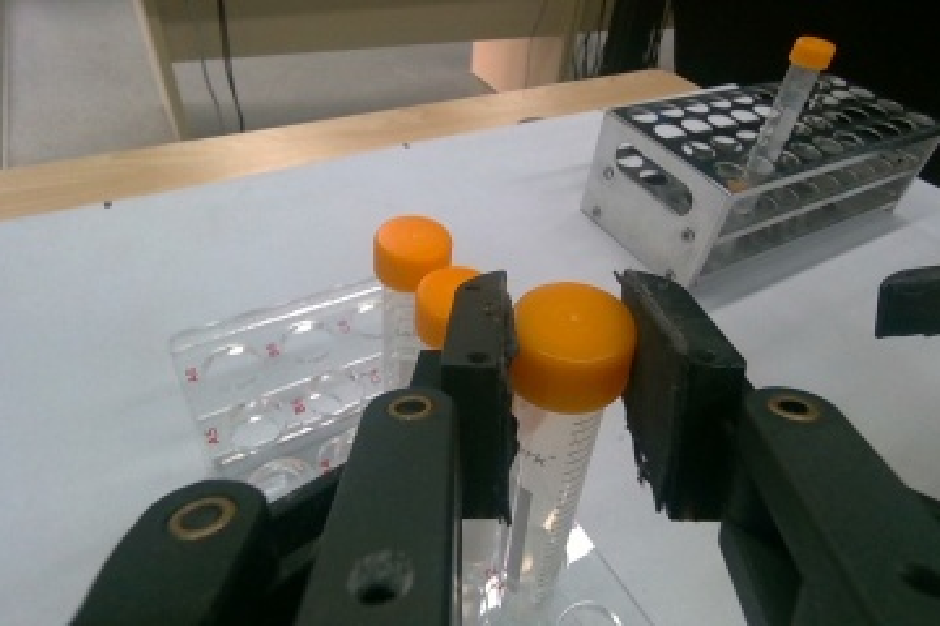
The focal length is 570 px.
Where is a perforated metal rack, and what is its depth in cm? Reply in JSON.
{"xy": [693, 215], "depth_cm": 31.3}
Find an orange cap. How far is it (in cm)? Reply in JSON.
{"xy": [411, 246], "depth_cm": 14.8}
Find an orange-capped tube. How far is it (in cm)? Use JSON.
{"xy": [580, 379], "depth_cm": 9.3}
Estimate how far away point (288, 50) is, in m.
1.415
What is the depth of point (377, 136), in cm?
47.8
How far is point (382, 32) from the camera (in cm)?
150.2
